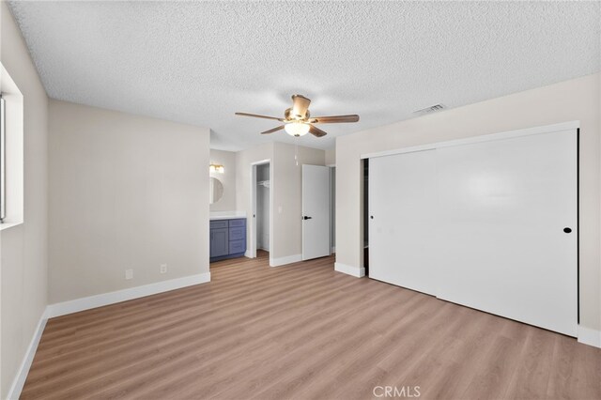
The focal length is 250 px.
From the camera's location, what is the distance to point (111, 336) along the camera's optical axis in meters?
2.33

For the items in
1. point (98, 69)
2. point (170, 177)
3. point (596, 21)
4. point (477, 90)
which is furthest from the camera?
point (170, 177)

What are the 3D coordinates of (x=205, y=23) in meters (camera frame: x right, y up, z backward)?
(-0.61, 1.14, -1.60)

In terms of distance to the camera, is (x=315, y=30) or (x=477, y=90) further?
(x=477, y=90)

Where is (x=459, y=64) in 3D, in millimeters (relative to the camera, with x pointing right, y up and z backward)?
(1327, 1132, -2080)

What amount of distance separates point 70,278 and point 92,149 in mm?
1505

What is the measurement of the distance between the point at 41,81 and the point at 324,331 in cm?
356

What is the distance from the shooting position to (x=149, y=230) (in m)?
3.39

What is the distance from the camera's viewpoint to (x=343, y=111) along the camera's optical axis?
314 centimetres

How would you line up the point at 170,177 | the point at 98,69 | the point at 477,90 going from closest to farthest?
the point at 98,69, the point at 477,90, the point at 170,177

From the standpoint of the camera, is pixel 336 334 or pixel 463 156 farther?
pixel 463 156

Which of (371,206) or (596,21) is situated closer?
(596,21)

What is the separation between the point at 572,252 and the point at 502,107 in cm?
157

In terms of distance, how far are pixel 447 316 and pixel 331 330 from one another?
133 cm

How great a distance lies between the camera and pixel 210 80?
2350 millimetres

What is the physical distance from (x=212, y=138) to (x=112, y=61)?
248 centimetres

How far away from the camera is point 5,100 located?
1.68 m

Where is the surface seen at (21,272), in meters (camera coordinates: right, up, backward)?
(-2.00, -0.52, -1.78)

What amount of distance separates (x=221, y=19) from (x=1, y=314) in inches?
84.4

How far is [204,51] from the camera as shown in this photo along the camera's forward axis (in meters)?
1.90

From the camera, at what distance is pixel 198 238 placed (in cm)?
383

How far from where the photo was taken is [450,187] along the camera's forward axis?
10.2ft

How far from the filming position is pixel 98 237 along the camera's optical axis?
119 inches
